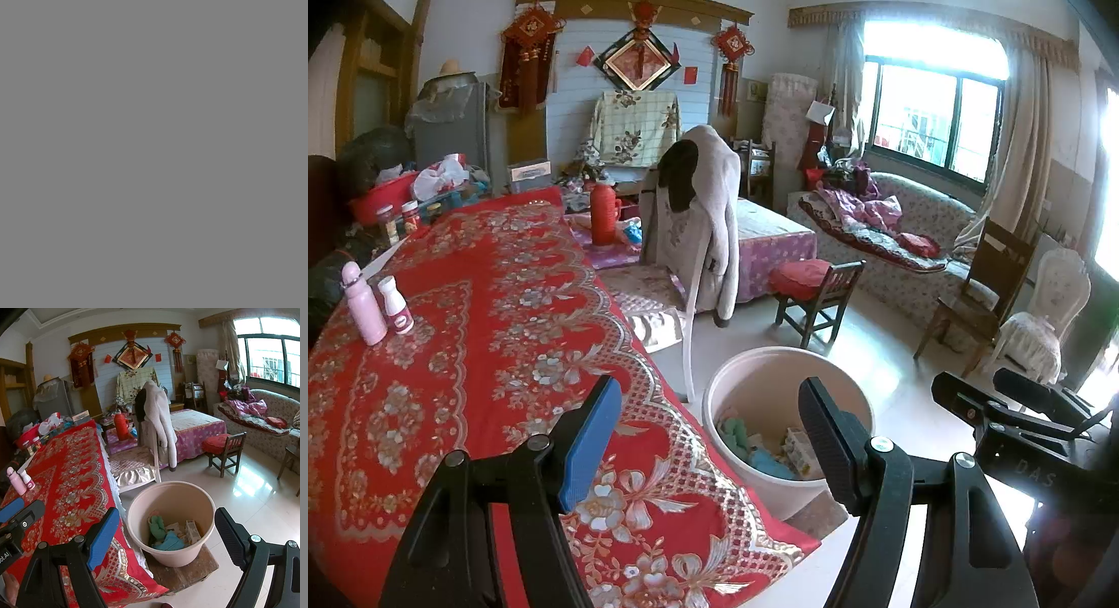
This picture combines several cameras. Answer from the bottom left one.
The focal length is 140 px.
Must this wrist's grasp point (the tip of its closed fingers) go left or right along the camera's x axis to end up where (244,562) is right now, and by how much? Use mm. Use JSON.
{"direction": "right", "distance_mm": 36}

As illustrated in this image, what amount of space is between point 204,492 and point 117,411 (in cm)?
260.9

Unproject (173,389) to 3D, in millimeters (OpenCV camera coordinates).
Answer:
(523, -1656, 3124)

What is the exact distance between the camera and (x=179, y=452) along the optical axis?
5.446 feet

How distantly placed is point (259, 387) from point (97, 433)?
3.210 meters

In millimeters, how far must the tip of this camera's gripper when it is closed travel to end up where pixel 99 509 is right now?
309

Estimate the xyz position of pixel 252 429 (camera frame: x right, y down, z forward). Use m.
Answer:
(1.515, -0.466, 1.705)

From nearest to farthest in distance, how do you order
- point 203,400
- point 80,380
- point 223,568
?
point 223,568 < point 80,380 < point 203,400

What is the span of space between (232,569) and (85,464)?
1.102m

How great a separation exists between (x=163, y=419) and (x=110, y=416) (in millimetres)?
2091

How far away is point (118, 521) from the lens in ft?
0.352

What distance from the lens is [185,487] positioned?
0.464 meters

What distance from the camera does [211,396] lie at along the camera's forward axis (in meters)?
2.908

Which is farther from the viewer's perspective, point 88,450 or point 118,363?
point 118,363

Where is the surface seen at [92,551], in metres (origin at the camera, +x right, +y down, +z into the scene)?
(-0.034, 0.051, 0.063)

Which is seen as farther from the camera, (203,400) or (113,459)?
(203,400)

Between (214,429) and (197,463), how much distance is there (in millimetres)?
494

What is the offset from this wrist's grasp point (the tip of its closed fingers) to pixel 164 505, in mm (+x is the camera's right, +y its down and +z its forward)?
(40, 133, 397)

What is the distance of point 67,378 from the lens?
84.95 inches

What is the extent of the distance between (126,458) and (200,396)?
8.715 feet

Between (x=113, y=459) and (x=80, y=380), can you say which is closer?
(x=113, y=459)

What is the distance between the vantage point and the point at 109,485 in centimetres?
49.8

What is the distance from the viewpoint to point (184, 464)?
172.7 centimetres

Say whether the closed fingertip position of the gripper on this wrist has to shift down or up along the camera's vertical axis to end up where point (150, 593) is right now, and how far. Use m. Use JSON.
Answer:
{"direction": "down", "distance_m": 0.265}

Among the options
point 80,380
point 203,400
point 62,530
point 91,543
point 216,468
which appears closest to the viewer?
point 91,543

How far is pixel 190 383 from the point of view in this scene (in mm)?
2817

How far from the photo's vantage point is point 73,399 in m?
2.422
